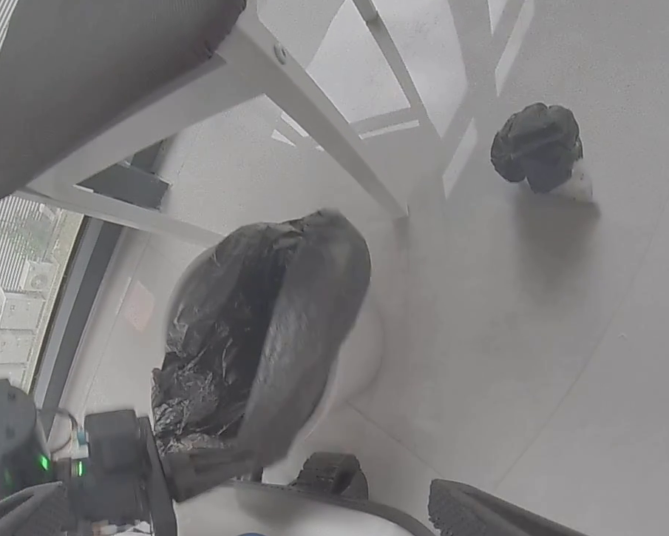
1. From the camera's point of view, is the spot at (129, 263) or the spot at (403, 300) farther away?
The spot at (129, 263).
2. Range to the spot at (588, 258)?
47.3 centimetres.
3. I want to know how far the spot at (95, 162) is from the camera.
31.3 centimetres.
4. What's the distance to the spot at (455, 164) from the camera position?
55.4 centimetres.
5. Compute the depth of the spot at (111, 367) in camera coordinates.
78.7 centimetres.
